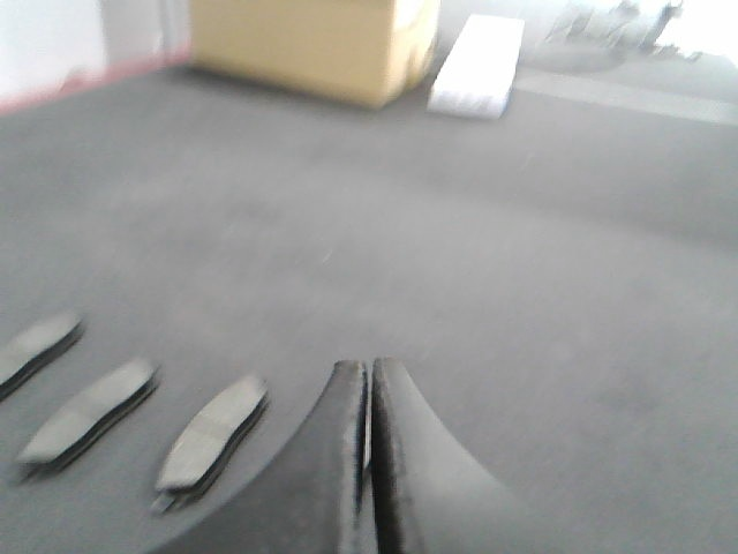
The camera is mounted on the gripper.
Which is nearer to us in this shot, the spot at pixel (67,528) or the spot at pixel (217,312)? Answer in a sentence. The closer one is the spot at pixel (67,528).
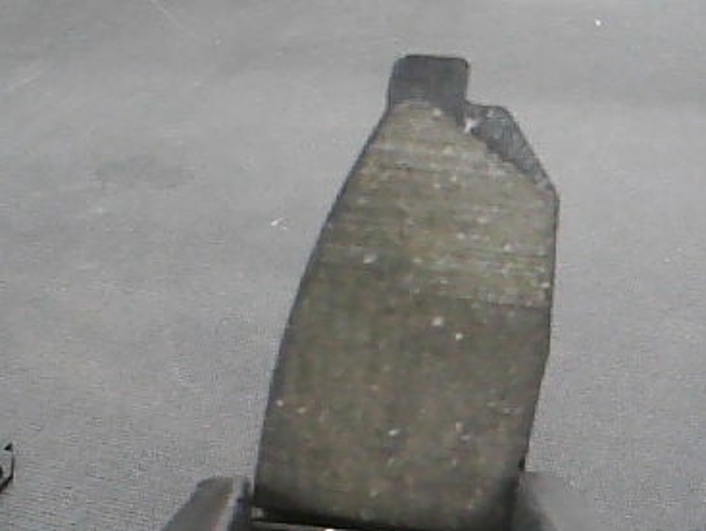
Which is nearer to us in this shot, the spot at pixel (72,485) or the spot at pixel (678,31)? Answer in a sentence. The closer one is the spot at pixel (72,485).
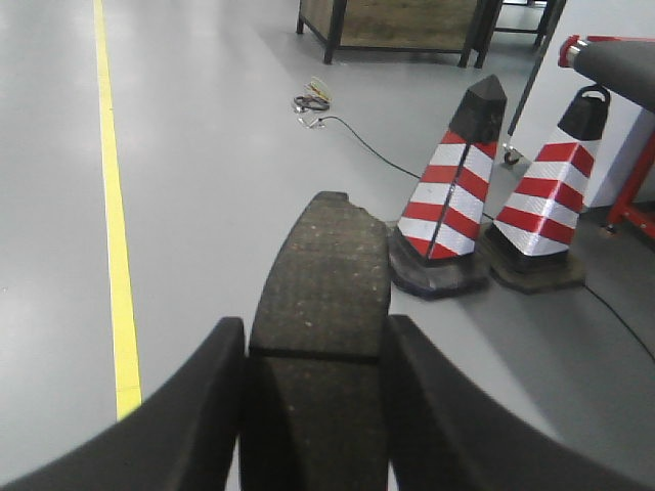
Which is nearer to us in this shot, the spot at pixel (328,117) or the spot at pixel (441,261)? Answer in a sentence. The closer one is the spot at pixel (441,261).
